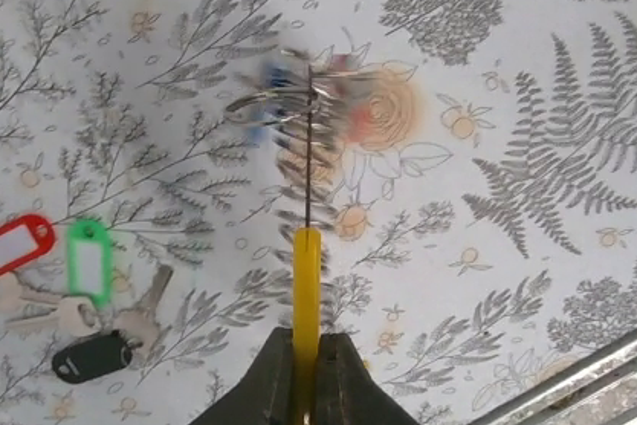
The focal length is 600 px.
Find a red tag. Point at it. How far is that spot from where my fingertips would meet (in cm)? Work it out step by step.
Where the fingertips would meet: at (303, 340), depth ≈ 14.9 cm
Red tag: at (25, 239), depth ≈ 30.5 cm
Ahead = object depth - fingertip depth = 30.5 - 14.9 = 15.6 cm
Right of the fingertips ≈ -14.7 cm
Down from the fingertips ≈ -3.3 cm
Straight-line distance = √(ahead² + right² + down²) = √(15.6² + (-14.7)² + (-3.3)²) = 21.7 cm
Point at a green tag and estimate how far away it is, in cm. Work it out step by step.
Pixel: (89, 242)
Edges: (88, 220), (91, 300)
Span in pixels = √((91 - 88)² + (300 - 220)²) = 80 px
Physical span ≈ 4.4 cm
Distance = focal length × physical span / span in pixels = 600 × 4.4 / 80 = 33.0 cm
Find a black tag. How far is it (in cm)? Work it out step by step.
Pixel: (95, 356)
Edges: (84, 339), (98, 377)
Span in pixels = √((98 - 84)² + (377 - 339)²) = 40 px
Physical span ≈ 2.2 cm
Distance = focal length × physical span / span in pixels = 600 × 2.2 / 40 = 33.0 cm
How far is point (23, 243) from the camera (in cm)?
30.6
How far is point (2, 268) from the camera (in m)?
0.309
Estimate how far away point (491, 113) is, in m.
0.289
